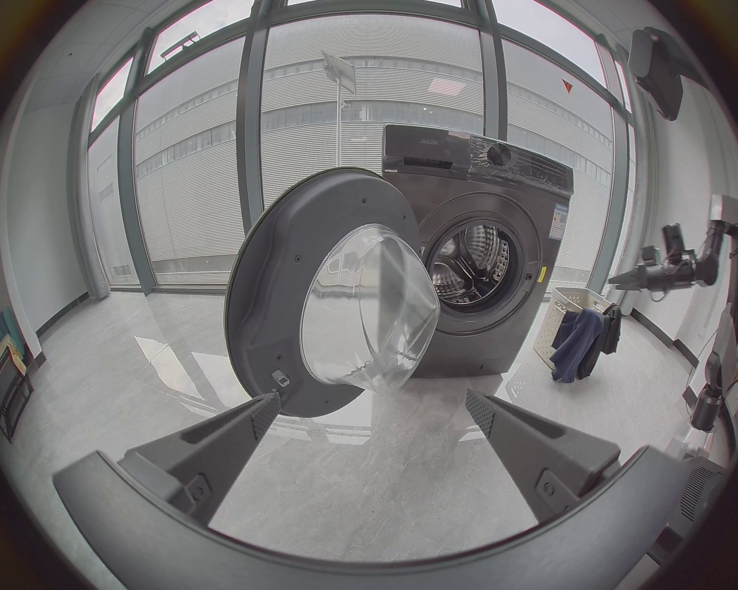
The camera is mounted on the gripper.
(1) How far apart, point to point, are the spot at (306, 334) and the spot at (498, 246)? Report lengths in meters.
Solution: About 0.58 meters.
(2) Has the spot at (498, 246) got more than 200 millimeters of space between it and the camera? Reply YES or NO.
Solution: YES.
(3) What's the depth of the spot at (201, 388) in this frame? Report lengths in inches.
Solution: About 25 inches.
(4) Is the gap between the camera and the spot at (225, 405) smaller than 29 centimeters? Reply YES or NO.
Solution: NO.
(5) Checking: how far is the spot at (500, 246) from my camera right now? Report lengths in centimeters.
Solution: About 52 centimeters.
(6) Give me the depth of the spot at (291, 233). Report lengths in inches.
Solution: About 8 inches.
